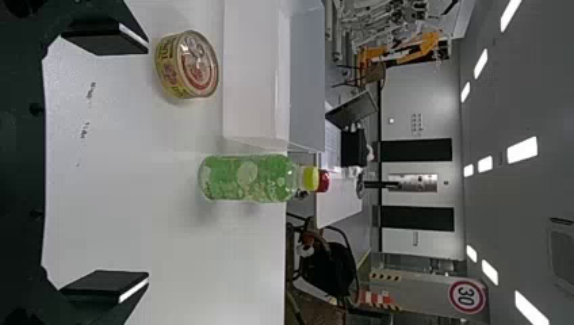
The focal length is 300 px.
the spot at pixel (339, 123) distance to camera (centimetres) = 147
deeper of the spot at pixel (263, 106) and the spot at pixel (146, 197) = spot at pixel (263, 106)
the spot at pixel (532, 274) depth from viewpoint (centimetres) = 406
